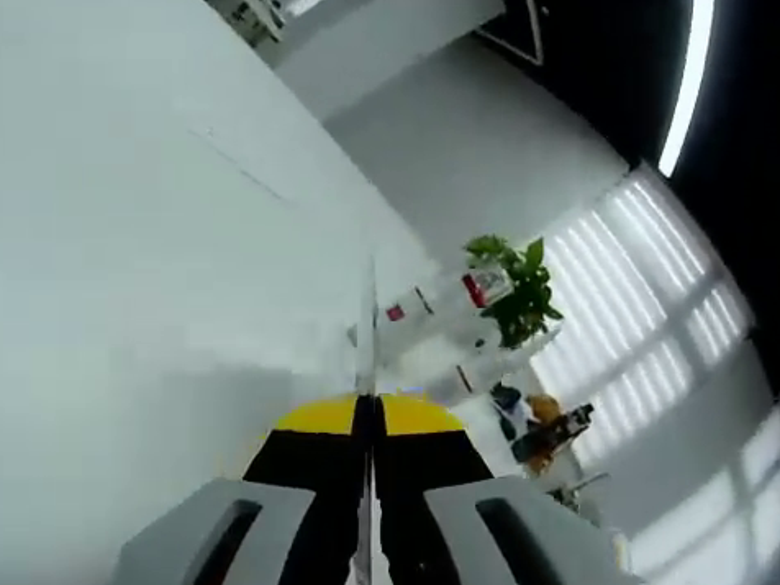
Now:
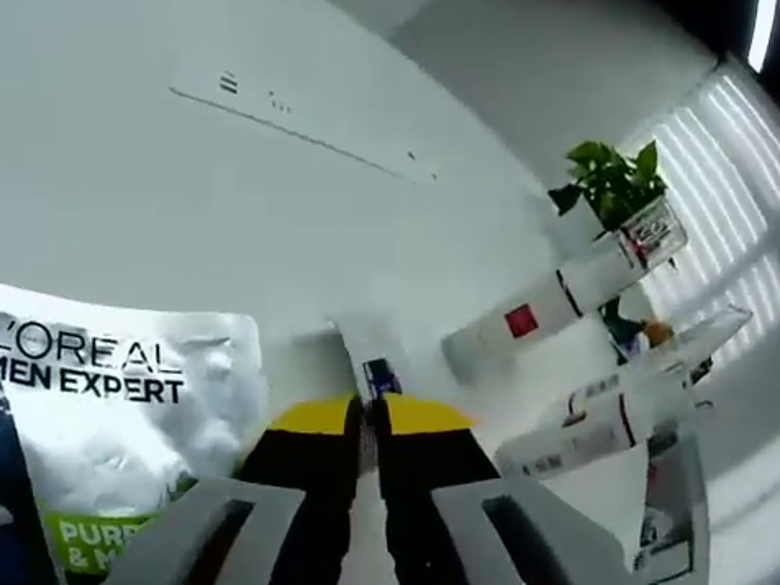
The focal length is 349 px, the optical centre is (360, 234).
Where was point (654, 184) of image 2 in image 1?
[540, 273]
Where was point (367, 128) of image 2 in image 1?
[311, 201]
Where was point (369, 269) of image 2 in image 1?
[312, 279]
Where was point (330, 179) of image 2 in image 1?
[292, 226]
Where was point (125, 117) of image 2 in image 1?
[200, 160]
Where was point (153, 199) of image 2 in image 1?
[219, 210]
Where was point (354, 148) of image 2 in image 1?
[304, 212]
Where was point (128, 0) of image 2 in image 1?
[183, 69]
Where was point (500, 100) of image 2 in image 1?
[416, 193]
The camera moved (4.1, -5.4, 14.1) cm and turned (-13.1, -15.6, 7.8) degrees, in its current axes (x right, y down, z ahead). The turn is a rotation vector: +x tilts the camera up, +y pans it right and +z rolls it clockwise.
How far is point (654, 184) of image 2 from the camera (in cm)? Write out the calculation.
In image 1: (540, 273)
Lens distortion: too large to triangulate
Depth ≈ 63.1 cm
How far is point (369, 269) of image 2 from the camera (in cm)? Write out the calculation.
In image 1: (312, 279)
Lens distortion: small
Without the rotation = (312, 279) rotated by (13.1, 15.6, -7.8) degrees = (409, 198)
Disparity in y = 198 − 269 = -71 px
Pixels from centre = 198 − 234 = -36 px
Depth = (focal length × move down − pixels from centre × move ahead) ÷ disparity = (349 × (-5.4) − (-36) × 14.1) ÷ (-71) = (-1884.6 − (-507.6)) ÷ (-71) = -1377 ÷ (-71) = 19.4 cm
